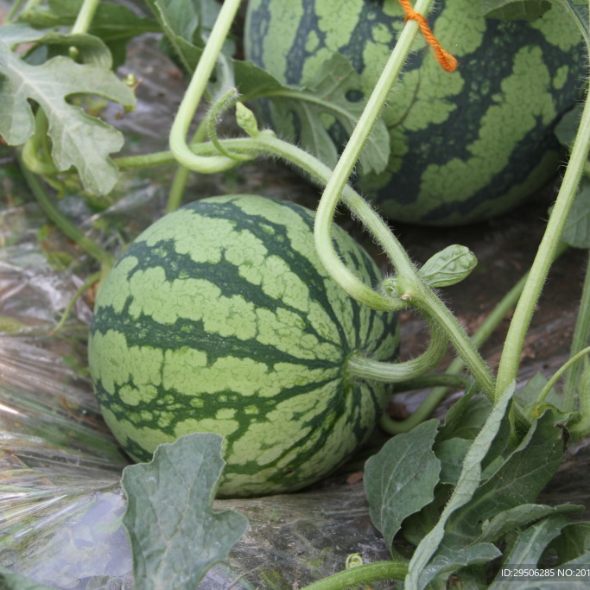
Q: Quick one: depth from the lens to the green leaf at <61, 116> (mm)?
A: Approx. 656 millimetres.
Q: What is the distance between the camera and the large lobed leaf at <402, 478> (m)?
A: Approx. 0.58 metres.
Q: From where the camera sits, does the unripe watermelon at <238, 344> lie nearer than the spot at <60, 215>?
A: Yes.
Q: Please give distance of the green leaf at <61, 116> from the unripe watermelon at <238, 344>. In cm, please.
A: Approx. 18 centimetres.
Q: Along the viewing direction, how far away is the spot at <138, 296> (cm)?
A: Approx. 61 centimetres.
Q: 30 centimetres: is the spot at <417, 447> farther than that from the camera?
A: Yes.
